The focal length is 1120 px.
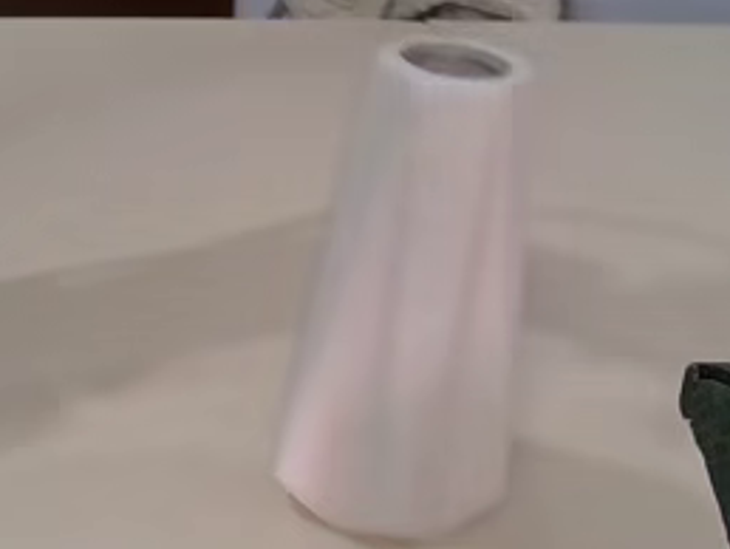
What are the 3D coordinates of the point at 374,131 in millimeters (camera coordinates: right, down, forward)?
(2, -37, 295)

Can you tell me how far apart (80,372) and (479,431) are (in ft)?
0.483

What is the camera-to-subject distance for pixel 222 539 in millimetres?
328

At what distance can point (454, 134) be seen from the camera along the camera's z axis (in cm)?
28.9

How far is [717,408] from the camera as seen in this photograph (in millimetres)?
103

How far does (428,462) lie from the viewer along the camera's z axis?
32.2cm

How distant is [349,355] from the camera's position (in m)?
0.312

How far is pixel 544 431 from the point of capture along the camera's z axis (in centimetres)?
39.1

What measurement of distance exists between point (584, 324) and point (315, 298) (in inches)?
6.60

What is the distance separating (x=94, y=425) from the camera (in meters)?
0.363

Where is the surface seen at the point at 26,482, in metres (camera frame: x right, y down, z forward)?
(-0.105, 0.065, 0.336)

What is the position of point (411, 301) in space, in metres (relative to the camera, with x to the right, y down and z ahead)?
(0.012, 0.007, 0.302)

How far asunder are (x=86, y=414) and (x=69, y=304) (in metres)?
0.069

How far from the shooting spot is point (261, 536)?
1.084 feet

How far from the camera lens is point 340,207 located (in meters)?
0.309
